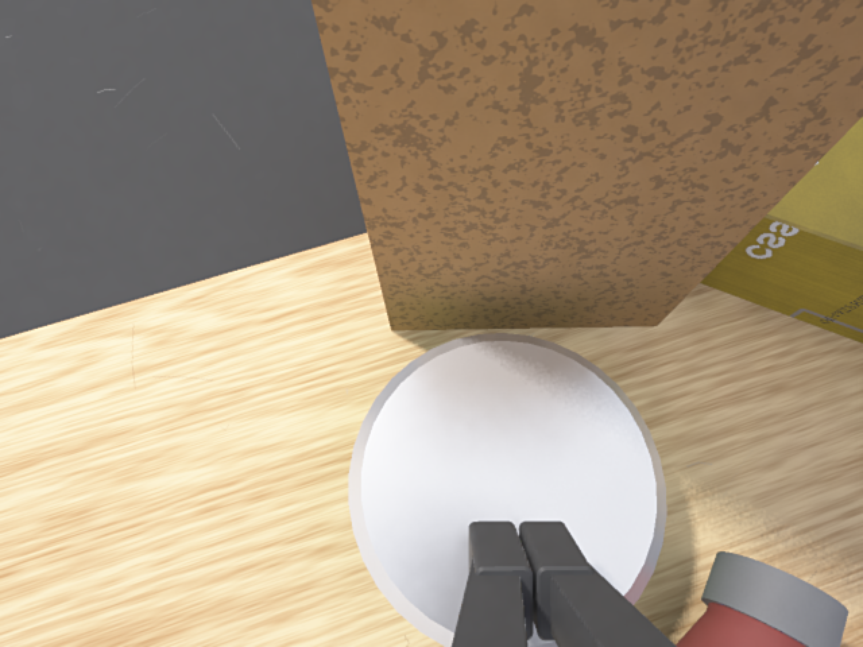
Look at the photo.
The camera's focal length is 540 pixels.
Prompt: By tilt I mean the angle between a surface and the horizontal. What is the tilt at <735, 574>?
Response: 63°

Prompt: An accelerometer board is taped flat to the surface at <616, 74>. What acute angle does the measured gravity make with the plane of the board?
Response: 0°

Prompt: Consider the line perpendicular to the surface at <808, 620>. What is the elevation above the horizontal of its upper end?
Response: 87°

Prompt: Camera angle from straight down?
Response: 22°

